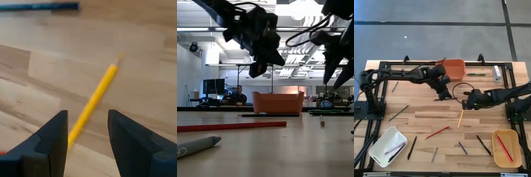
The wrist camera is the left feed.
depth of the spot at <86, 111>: 19.2 centimeters
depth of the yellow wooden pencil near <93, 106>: 18.8 centimeters
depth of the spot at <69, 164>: 20.6 centimeters
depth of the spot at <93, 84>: 18.5 centimeters
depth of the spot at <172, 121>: 16.4 centimeters
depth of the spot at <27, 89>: 21.6 centimeters
